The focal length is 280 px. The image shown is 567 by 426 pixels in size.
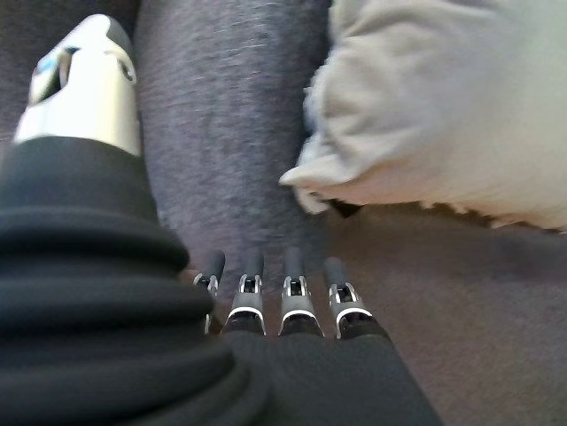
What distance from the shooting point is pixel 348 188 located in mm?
251

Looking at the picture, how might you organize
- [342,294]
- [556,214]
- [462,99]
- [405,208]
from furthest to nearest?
[405,208], [556,214], [462,99], [342,294]

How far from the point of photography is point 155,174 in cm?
41.9

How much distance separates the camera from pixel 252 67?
278mm

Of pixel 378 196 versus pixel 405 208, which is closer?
pixel 378 196

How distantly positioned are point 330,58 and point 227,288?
250 millimetres

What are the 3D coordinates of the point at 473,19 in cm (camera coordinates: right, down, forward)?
(15.6, -13.2, 20.9)

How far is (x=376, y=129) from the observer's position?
0.229 metres

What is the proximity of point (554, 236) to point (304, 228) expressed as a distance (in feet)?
1.148

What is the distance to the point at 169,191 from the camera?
1.248 feet

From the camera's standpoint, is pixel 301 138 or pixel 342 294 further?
pixel 301 138

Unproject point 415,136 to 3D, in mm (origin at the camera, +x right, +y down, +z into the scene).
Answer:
(122, -49, 224)

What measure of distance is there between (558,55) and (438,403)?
1.685 feet

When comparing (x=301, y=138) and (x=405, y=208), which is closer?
(x=301, y=138)

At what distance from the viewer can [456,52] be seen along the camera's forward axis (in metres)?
0.213

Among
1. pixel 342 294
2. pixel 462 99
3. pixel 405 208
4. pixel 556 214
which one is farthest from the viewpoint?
pixel 405 208

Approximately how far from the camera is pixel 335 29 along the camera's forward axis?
0.255 metres

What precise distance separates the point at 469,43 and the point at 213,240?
0.280 meters

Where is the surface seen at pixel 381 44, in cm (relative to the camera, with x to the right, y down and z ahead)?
(9.5, -12.2, 22.7)

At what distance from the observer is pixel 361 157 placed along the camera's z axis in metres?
0.235

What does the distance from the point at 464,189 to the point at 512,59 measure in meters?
0.109

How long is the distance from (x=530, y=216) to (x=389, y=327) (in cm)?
31.3

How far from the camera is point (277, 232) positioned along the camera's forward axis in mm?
301
